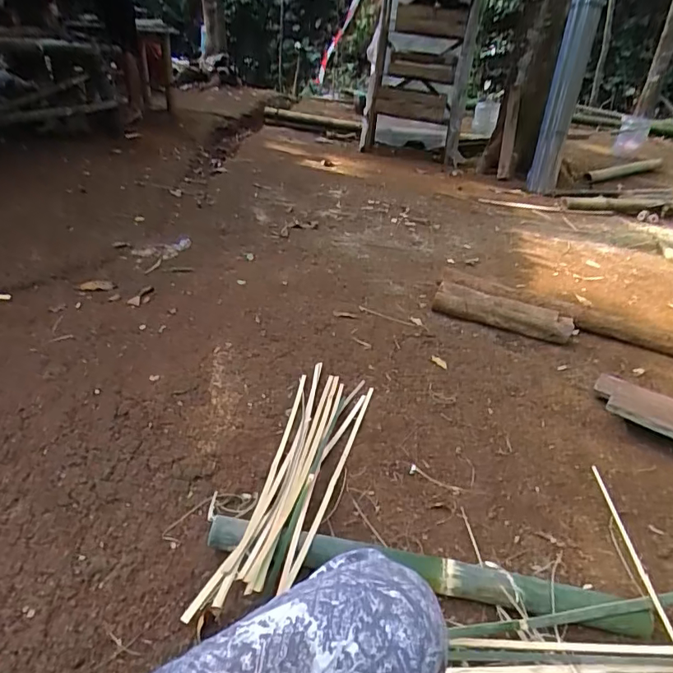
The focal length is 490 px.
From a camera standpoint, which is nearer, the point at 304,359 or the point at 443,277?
the point at 304,359

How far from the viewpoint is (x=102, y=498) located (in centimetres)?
96.8

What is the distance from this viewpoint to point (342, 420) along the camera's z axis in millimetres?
1234

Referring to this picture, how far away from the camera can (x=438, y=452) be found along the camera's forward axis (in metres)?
1.162

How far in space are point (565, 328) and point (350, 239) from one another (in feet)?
3.855

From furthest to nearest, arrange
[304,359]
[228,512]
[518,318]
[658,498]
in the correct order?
[518,318]
[304,359]
[658,498]
[228,512]

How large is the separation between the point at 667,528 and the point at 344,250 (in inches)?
67.00

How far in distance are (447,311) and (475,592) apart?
1113 millimetres

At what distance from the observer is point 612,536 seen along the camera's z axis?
1.003 m

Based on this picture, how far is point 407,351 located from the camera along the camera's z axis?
154.2cm

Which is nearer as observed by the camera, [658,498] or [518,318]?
[658,498]

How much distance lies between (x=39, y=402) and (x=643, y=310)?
220.4cm

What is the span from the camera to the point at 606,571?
0.916 m

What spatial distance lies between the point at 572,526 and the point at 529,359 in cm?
68.4

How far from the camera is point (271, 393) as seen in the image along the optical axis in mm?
1312

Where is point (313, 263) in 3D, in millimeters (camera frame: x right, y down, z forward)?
(-101, -324, 2162)

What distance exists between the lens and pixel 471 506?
1.031 m

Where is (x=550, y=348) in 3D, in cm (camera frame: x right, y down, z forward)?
(73.8, 4.1, 167.7)

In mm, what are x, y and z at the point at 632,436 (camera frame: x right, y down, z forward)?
(773, 261, 1268)

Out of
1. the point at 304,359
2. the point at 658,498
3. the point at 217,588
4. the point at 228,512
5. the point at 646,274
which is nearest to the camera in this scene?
the point at 217,588

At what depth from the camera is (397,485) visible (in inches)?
41.71

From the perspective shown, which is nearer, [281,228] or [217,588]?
[217,588]

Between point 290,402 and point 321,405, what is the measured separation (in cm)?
8.3
